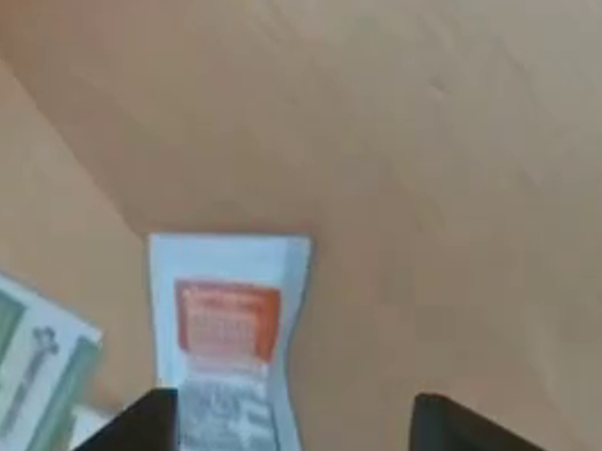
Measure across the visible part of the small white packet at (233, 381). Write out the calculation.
Physical size ≈ 2.6 cm
Endpoints: (158, 381), (286, 381)
Apparent size = 286 − 158 = 128 px
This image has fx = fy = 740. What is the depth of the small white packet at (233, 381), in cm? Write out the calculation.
Distance = focal length × physical size / apparent size = 740 × 2.6 / 128 = 15.0 cm
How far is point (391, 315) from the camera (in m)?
0.140
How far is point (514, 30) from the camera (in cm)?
12.3
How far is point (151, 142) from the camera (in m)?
0.139
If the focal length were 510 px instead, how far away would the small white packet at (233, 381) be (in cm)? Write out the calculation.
Distance = focal length × physical size / apparent size = 510 × 2.6 / 128 = 10.4 cm
